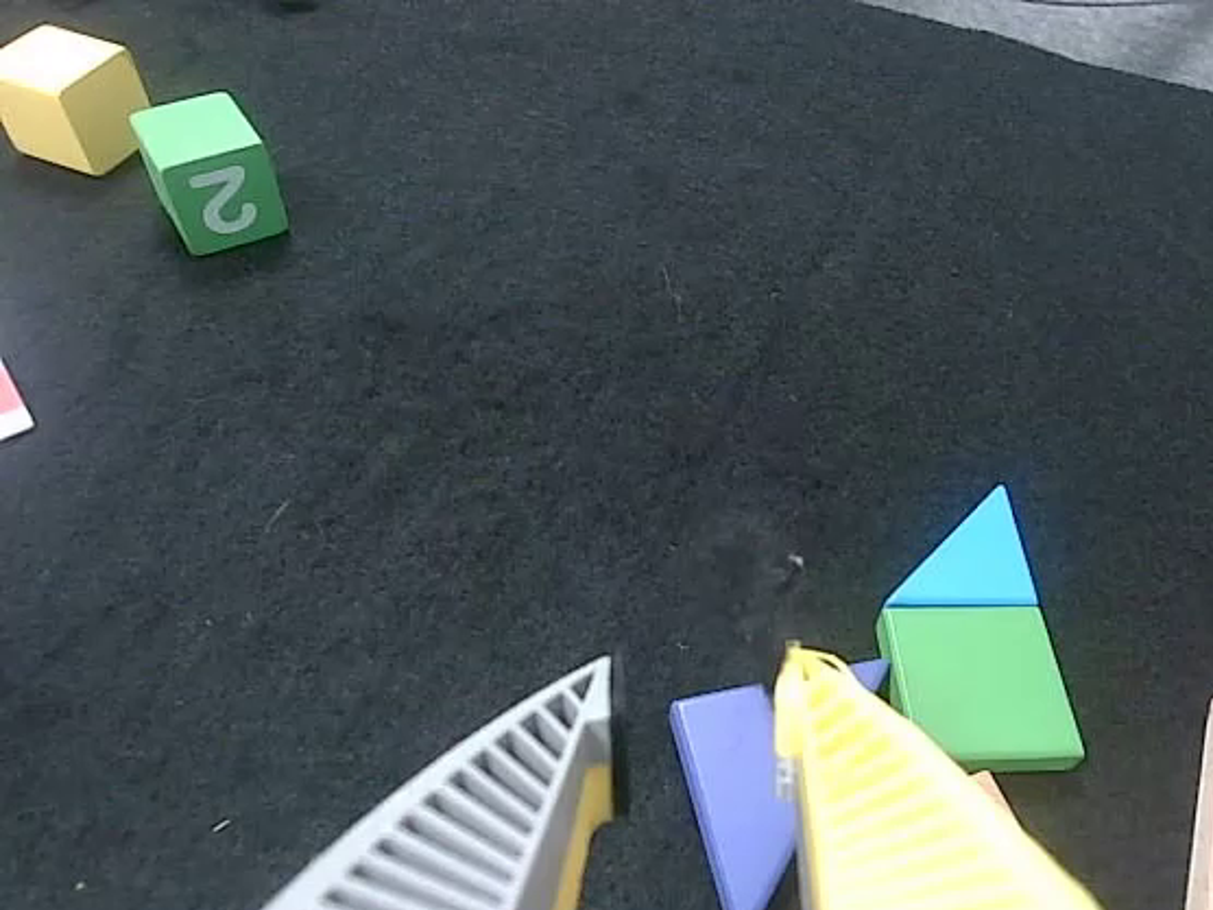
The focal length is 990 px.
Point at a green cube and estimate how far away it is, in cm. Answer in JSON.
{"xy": [206, 171], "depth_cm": 25.5}
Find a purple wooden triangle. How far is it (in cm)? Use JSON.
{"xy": [734, 797], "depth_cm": 18.1}
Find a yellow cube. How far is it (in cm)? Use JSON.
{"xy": [73, 94], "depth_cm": 26.7}
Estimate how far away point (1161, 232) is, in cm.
30.0
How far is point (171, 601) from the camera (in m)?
0.207
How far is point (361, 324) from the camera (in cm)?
25.8
